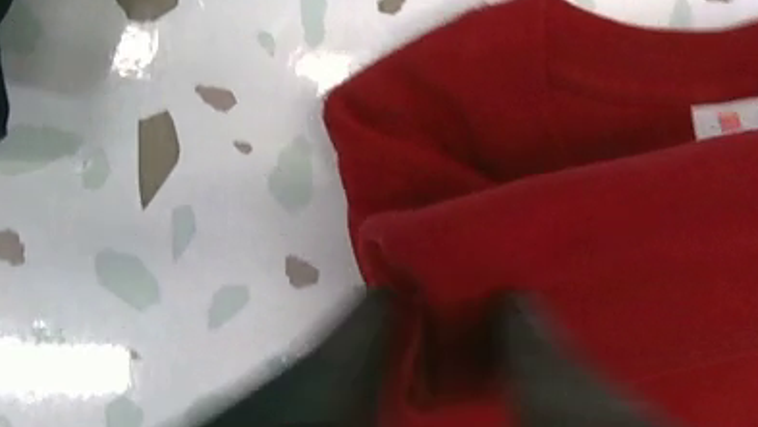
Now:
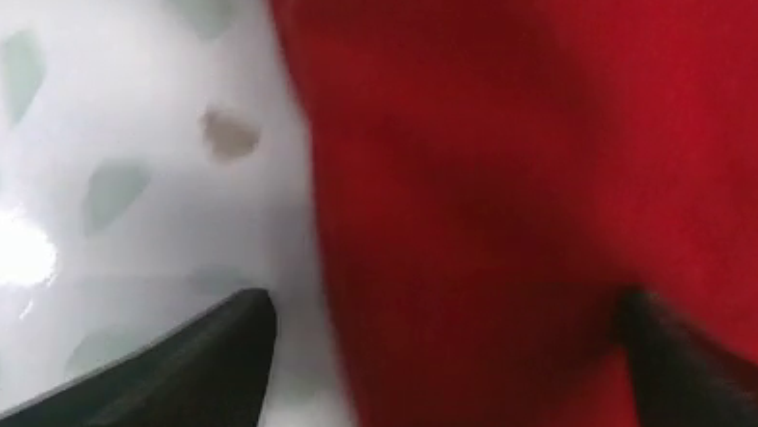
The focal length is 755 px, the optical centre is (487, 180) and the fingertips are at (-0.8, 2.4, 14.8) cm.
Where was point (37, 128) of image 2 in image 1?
[187, 264]
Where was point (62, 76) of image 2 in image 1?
[205, 234]
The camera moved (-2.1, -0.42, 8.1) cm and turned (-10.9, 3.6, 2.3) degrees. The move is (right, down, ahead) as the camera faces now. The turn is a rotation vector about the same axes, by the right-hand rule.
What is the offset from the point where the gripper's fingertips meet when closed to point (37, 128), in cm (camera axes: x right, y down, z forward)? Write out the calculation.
Match in image 1: (187, 264)
Lens distortion: small
With the camera's turn undone = (187, 264) rotated by (10.9, -3.6, -2.3) degrees = (133, 133)
Disparity in x = 133 - 37 = 96 px
Pixels from centre = 133 - 487 = -354 px
Depth = (focal length * move right - pixels from centre * move ahead) / disparity = (755 * (-2.1) - (-354) * 8.1) / 96 = (-1585.5 - (-2867.4)) / 96 = 1281.9 / 96 = 13.4 cm
Right of the camera = (x - centre x) * depth / focal length = (37 - 487) * 13.4 / 755 = -8.0 cm
Down from the camera = (y - centre y) * depth / focal length = (128 - 180) * 13.4 / 755 = -0.9 cm
Offset = (right, down, depth) - fingertips = (-8.0, -0.9, 13.4) - (-0.8, 2.4, 14.8) = (-7.2, -3.3, -1.4) cm
Between the fingers? no
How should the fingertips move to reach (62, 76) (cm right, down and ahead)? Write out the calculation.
Match in image 1: (205, 234)
Lens distortion: small
With the camera's turn undone = (205, 234) rotated by (10.9, -3.6, -2.3) degrees = (148, 102)
Disparity in x = 148 - 62 = 86 px
Pixels from centre = 148 - 487 = -339 px
Depth = (focal length * move right - pixels from centre * move ahead) / disparity = (755 * (-2.1) - (-339) * 8.1) / 86 = (-1585.5 - (-2745.9)) / 86 = 1160.4 / 86 = 13.5 cm
Right of the camera = (x - centre x) * depth / focal length = (62 - 487) * 13.5 / 755 = -7.6 cm
Down from the camera = (y - centre y) * depth / focal length = (76 - 180) * 13.5 / 755 = -1.9 cm
Offset = (right, down, depth) - fingertips = (-7.6, -1.9, 13.5) - (-0.8, 2.4, 14.8) = (-6.8, -4.3, -1.3) cm
Between the fingers? no
